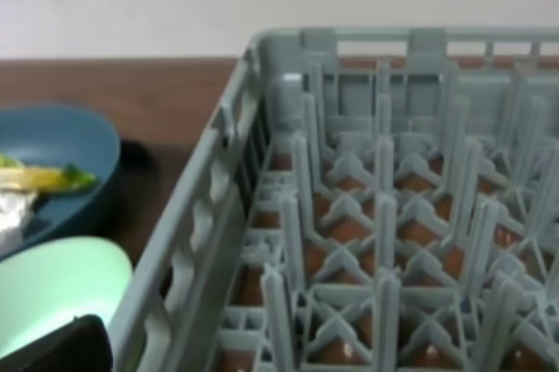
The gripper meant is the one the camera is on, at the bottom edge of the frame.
What advance is still needed to bring the fingertips level with the blue dish at [59, 136]? Roughly is fine.
=> 32 cm
The distance from the gripper fingertips to the mint green bowl at [62, 280] is what? Roughly is fine.
=> 26 cm
Checking alignment with the blue dish at [59, 136]: does the arm go left or right?
=> Left
